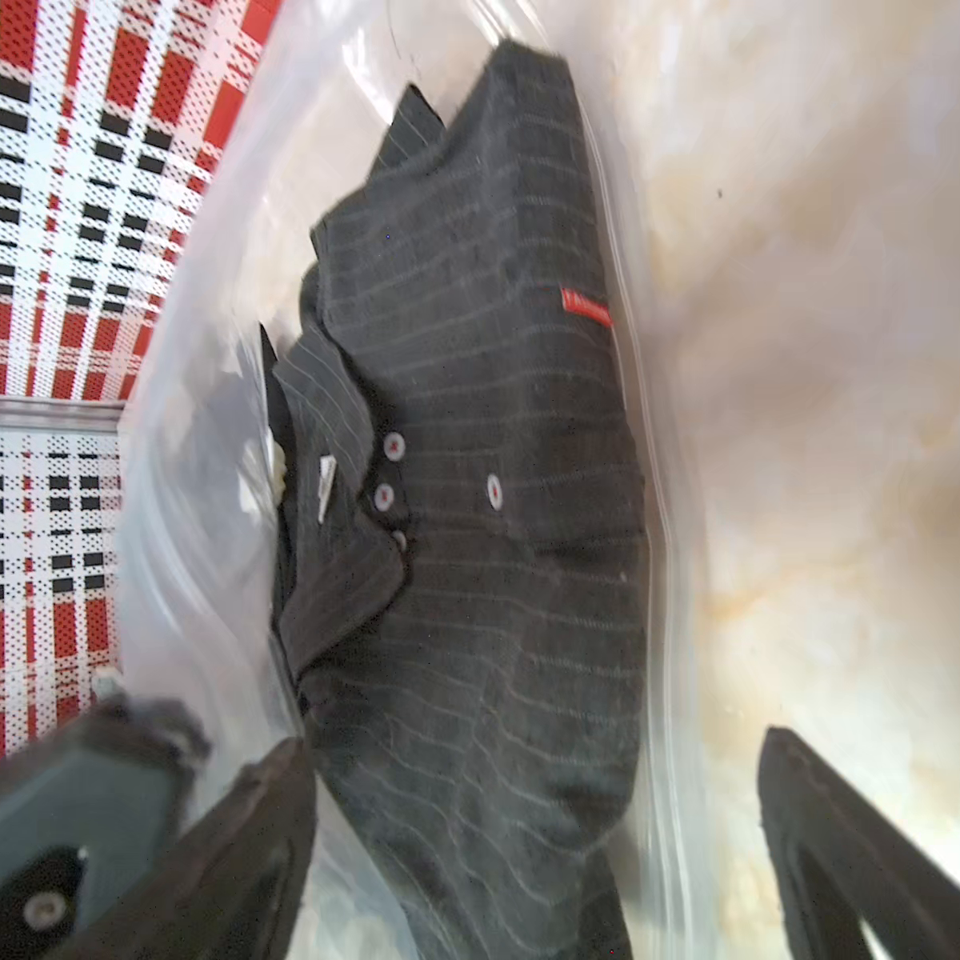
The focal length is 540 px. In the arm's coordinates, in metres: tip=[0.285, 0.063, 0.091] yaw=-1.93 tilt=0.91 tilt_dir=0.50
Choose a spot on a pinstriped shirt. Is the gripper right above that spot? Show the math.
Pinstriped shirt: pixel (462, 634)
Spot straight below the gripper: (731, 681)
Offset right in the image ~ -0.095 m
Offset up in the image ~ 0.002 m
Image right, in the arm's axes = (cos(yaw), sin(yaw)) = (cos(-1.93), sin(-1.93)) = (-0.352, -0.936)
Image up, in the arm's axes = (-sin(yaw), cos(yaw)) = (0.936, -0.352)
Move = offset right * image right + offset up * image up = -0.095 * (-0.352, -0.936) + 0.002 * (0.936, -0.352) = (0.035, 0.088) m
Goal = tip + move = (0.285, 0.063) + (0.035, 0.088) = (0.320, 0.151) m
Distance to move = sqrt(0.035**2 + 0.088**2) = 0.095 m
Lined up (within 0.02 m)? 0.095 >= 0.02, so no
